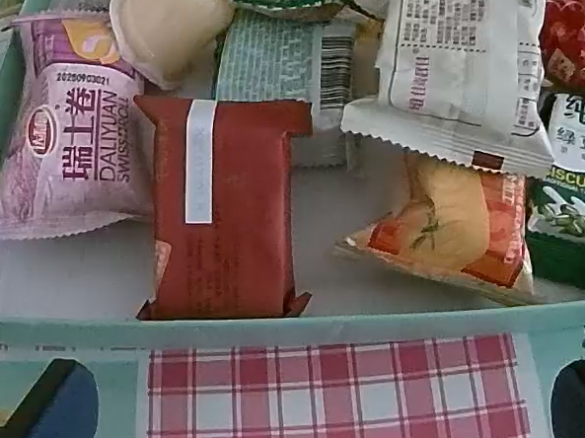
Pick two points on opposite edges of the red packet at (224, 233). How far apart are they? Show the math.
Actual span ≈ 6.7 cm
Endpoints: (223, 102), (226, 318)
Span in the image = sqrt((226 - 223)^2 + (318 - 102)^2) = 216 px
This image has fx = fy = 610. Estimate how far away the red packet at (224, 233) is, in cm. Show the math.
Depth = focal length * actual span / span in the image = 610 * 6.7 / 216 = 18.9 cm
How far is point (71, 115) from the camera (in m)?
0.195
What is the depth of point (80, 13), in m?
0.235
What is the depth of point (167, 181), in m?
0.182
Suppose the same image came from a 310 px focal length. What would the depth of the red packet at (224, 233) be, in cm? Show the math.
Depth = focal length * actual span / span in the image = 310 * 6.7 / 216 = 9.6 cm
